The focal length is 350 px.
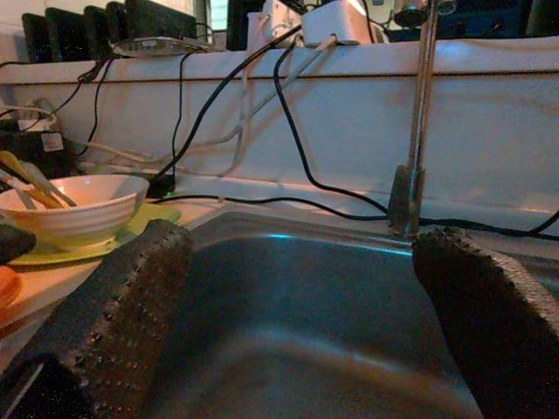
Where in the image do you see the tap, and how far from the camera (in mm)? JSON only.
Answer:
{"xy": [418, 114], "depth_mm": 398}

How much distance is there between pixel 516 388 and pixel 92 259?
0.414 m

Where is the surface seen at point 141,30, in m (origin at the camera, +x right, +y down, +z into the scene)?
(-0.251, -0.320, 0.645)

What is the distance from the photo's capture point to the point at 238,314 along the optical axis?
18.80 inches

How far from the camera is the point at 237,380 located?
0.447m

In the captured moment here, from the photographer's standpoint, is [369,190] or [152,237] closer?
[152,237]

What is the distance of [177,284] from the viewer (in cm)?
8.9

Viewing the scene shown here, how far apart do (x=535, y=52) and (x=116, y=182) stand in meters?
0.525

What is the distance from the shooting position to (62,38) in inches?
28.60

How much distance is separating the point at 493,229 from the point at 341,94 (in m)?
0.260

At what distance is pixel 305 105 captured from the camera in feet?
1.628

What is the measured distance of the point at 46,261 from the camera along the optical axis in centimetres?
36.3

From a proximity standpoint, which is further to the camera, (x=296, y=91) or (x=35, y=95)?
(x=35, y=95)

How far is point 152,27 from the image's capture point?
0.662 m

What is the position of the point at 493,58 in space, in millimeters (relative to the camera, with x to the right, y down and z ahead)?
(237, -161, 382)

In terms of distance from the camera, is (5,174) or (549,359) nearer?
(549,359)

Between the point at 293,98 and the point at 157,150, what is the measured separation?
0.933 ft

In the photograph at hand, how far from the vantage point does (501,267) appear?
0.072 m
